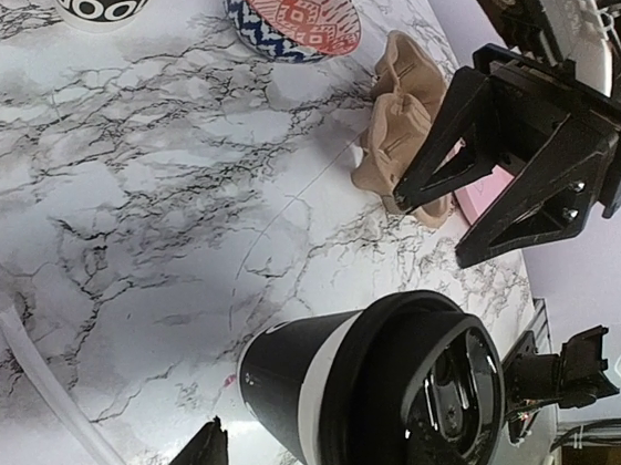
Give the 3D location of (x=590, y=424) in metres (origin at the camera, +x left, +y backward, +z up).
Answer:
(-0.542, -0.514, -0.366)

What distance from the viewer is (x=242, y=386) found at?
0.616ft

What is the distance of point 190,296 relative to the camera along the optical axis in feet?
0.637

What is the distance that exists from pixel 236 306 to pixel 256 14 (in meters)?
0.176

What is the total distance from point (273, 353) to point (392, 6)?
49.1 cm

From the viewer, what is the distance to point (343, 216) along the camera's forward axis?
0.283m

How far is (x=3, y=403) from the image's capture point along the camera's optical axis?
118 mm

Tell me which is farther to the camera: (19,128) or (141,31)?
(141,31)

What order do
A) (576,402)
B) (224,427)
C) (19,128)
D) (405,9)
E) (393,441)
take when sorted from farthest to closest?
(405,9), (576,402), (224,427), (19,128), (393,441)

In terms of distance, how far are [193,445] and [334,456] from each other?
0.131 ft

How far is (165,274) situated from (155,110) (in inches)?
3.85

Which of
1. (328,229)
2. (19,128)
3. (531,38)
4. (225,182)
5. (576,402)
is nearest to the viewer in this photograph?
(531,38)

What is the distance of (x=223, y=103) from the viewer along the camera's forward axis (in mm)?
236

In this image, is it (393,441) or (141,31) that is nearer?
(393,441)

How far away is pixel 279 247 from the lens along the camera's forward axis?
0.239 metres

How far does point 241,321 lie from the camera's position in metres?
0.210

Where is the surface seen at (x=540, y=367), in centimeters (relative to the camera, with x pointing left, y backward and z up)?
(-29.6, -39.6, -17.0)

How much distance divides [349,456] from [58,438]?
140 mm

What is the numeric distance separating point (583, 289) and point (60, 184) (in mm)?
724

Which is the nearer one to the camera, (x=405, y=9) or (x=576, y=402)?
(x=576, y=402)

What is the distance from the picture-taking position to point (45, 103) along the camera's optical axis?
6.31 inches

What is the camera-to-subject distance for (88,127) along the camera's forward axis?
0.175 meters

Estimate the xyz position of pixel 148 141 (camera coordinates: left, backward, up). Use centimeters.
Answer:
(9.3, -19.7, 5.3)
